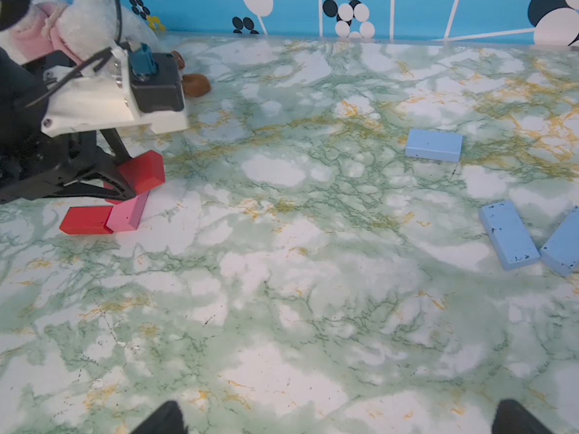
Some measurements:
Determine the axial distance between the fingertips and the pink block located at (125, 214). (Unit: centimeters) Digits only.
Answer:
28.7
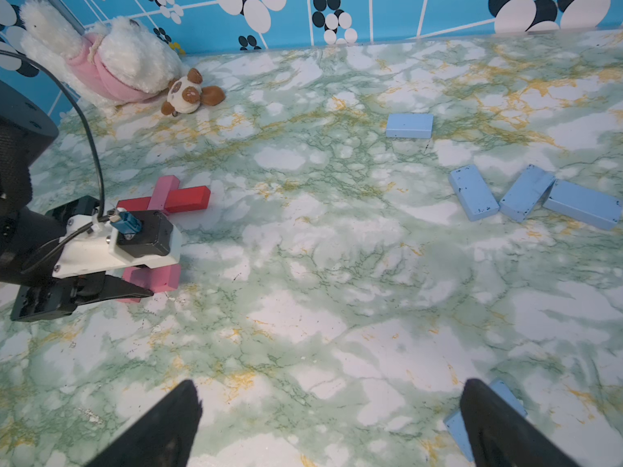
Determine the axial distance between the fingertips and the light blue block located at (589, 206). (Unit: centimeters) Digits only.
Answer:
20.4
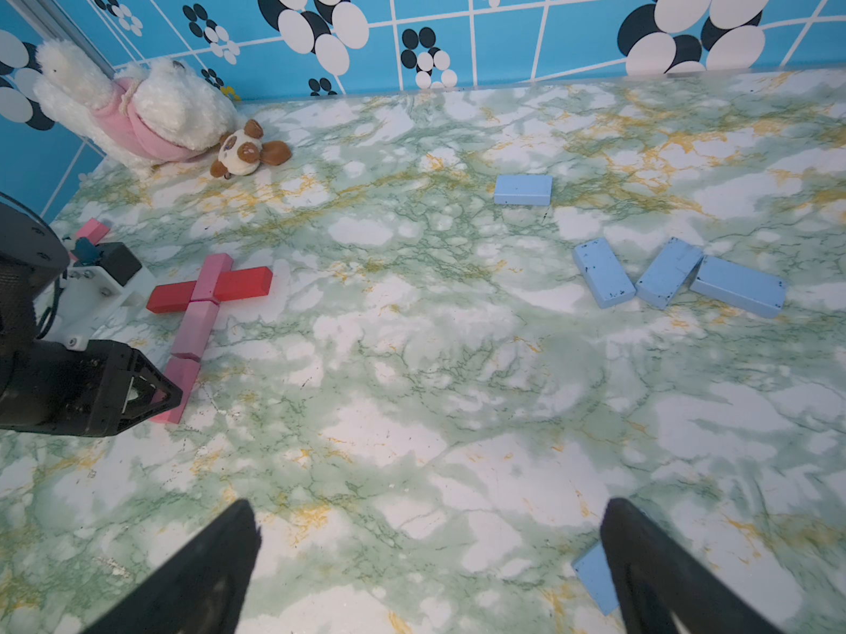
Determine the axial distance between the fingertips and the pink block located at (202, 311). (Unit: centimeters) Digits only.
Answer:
29.8
